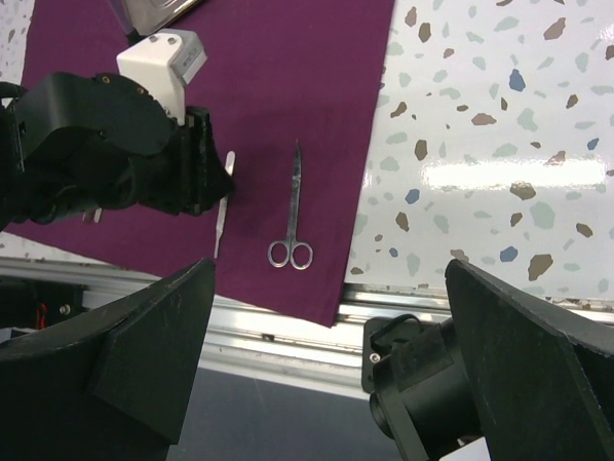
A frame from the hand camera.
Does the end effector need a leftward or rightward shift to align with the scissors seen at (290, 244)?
Left

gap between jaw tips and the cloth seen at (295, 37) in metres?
Roughly 0.381 metres

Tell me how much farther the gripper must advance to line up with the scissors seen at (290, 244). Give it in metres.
Roughly 0.173 metres

